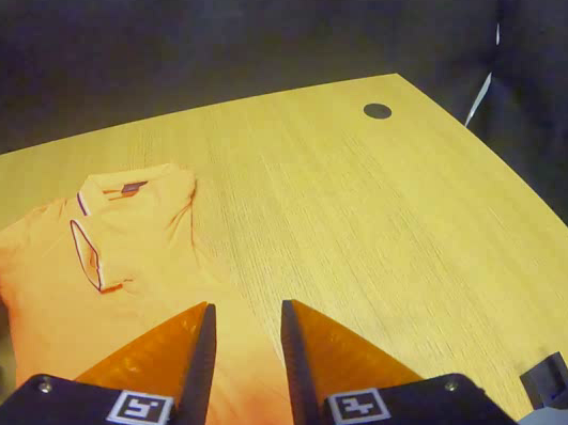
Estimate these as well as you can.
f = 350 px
Need to know how much deeper the surface at (45, 136) is than the surface at (343, 251). 7.7 inches.
What's the z-distance of the surface at (167, 368) from the camera? 3.8 inches.
How far is the surface at (190, 53) away from the surface at (167, 368)? 24.9 inches.
Could you estimate how far the surface at (190, 53) is from the camera? 22.4 inches.
Please tell me the depth of the surface at (349, 251) as seen from the camera. 15.7 inches.
Next, the distance between the surface at (522, 163) and the surface at (31, 301). 36.6 inches.
What distance separates the surface at (45, 136) from the surface at (343, 251)? 25.9 inches.
From the camera, how far is the surface at (522, 163)? 24.8 inches.
